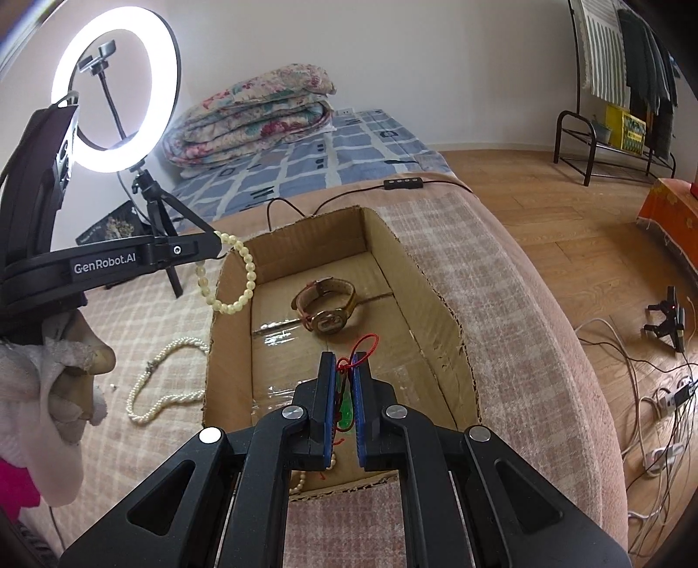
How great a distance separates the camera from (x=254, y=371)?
23.5 centimetres

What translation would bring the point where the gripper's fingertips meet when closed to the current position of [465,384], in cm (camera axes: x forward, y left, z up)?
(1.6, -7.4, -2.1)

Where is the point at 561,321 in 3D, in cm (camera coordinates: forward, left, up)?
(21.0, -22.7, -3.3)

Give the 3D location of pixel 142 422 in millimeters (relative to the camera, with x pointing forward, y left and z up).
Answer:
(210, 223, -146)

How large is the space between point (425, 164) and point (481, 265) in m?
0.361

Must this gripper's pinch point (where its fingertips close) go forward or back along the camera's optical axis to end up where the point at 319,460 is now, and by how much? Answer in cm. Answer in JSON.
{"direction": "back", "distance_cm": 6.7}

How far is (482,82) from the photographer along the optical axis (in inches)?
40.91

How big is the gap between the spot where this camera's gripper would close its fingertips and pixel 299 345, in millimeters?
125

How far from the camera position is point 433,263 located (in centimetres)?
28.8

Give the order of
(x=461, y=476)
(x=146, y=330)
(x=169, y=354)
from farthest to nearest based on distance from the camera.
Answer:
(x=146, y=330) → (x=169, y=354) → (x=461, y=476)

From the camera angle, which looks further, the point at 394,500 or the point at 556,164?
the point at 556,164

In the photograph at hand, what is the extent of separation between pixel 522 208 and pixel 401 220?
85.2 centimetres

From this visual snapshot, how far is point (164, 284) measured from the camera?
0.388 m

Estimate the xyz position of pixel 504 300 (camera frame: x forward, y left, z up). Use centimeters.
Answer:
(22.6, -15.5, -1.0)

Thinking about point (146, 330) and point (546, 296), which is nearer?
point (546, 296)

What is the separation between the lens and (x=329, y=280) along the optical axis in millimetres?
269

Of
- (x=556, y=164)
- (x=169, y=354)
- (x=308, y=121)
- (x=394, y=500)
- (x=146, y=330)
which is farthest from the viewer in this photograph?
(x=556, y=164)

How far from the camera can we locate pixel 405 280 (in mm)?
231

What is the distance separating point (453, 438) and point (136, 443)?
1.028ft

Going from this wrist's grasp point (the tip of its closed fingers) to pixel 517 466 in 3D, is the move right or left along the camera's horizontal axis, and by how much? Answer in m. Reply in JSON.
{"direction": "right", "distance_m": 0.042}

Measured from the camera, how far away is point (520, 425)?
15.2 cm

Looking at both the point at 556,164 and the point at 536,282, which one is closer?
the point at 536,282

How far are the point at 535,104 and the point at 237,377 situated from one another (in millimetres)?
2001

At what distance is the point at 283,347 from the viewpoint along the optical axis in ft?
0.813

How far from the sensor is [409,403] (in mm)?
183

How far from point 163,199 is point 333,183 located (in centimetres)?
33.8

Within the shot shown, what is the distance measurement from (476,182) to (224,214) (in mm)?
1067
